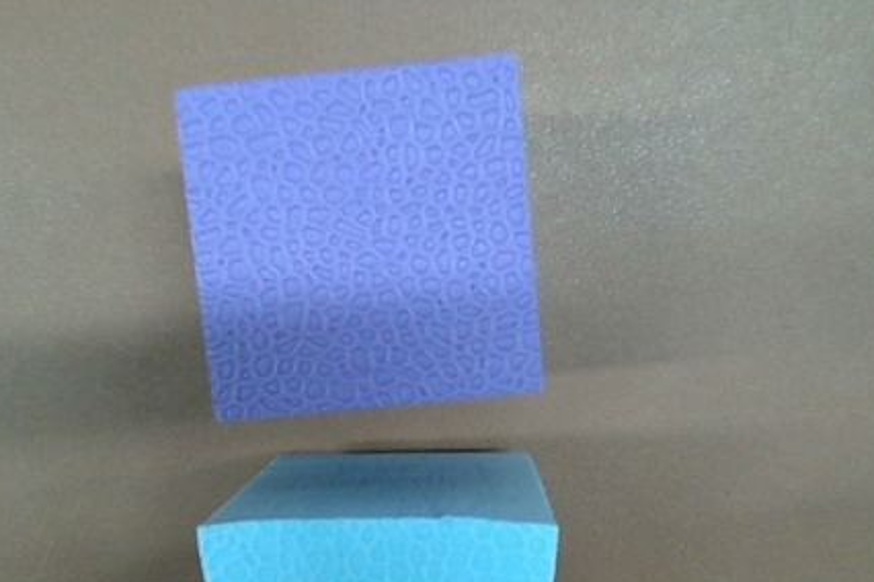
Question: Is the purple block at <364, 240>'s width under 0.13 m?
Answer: yes

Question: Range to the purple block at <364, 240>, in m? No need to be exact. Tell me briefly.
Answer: Estimated at 0.13 m.

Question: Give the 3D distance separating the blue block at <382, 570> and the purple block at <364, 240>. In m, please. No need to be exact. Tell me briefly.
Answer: Somewhere around 0.06 m.

